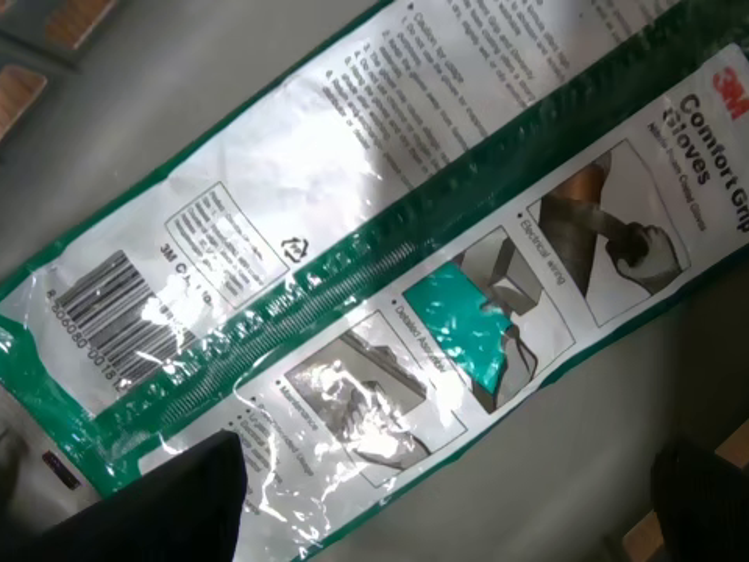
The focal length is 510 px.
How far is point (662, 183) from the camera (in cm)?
16.4
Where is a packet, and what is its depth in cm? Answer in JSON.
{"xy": [478, 189], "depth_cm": 16.1}
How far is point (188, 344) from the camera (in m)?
0.165
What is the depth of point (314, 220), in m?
0.161
